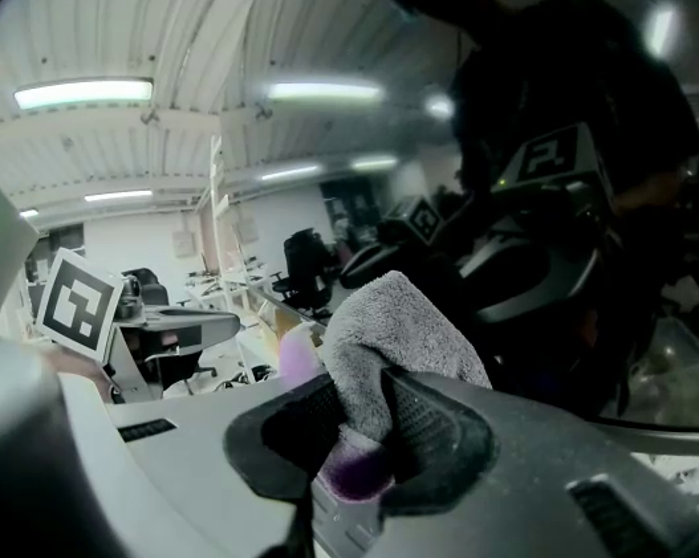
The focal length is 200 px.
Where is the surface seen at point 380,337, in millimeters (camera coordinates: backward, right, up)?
(-90, 14, -27)

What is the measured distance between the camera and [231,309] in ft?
4.430

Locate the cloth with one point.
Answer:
(391,324)

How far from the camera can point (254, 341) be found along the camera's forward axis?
126.4 cm

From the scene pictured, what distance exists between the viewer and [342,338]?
0.301 ft

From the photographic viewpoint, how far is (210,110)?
1.776 metres

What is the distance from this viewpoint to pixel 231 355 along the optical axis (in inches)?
93.26

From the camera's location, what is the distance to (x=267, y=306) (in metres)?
0.879

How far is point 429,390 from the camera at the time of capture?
7.1 centimetres

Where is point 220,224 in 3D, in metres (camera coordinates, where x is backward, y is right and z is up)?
(-1.272, -0.923, 0.374)

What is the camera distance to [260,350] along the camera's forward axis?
117.7 centimetres
